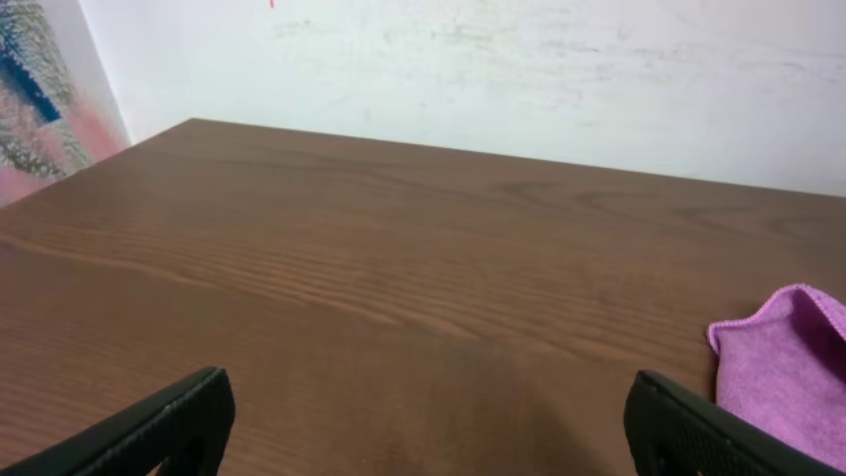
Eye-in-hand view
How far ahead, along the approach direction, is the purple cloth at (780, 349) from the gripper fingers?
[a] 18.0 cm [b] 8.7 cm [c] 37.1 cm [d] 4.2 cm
[a]
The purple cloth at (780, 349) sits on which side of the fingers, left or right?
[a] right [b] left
[a]
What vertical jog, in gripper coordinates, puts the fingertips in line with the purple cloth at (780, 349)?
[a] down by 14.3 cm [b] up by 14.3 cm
[a]
